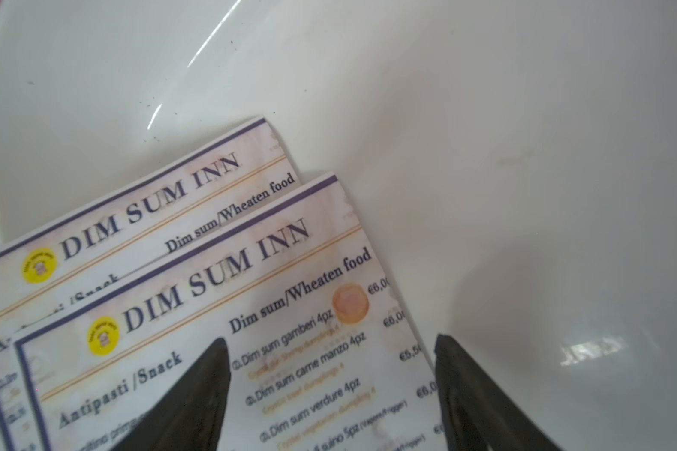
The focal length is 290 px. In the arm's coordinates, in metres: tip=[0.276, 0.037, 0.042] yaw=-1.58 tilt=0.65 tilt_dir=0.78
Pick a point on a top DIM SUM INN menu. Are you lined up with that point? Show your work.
Top DIM SUM INN menu: at (281, 284)
Going straight down, the gripper lands at: (359, 329)
Offset right in the image ≈ -0.030 m
Offset up in the image ≈ 0.015 m
Image right, in the arm's axes = (cos(yaw), sin(yaw)) = (cos(-1.58), sin(-1.58)) = (-0.009, -1.000)
Image up, in the arm's axes = (-sin(yaw), cos(yaw)) = (1.000, -0.009)
Move = offset right × image right + offset up × image up = -0.030 × (-0.009, -1.000) + 0.015 × (1.000, -0.009) = (0.015, 0.030) m
Target = tip + move = (0.276, 0.037) + (0.015, 0.030) = (0.291, 0.067) m
Distance to move = √(0.015² + 0.030²) = 0.034 m
Lined up (within 0.02 m)? 0.034 ≥ 0.02, so no
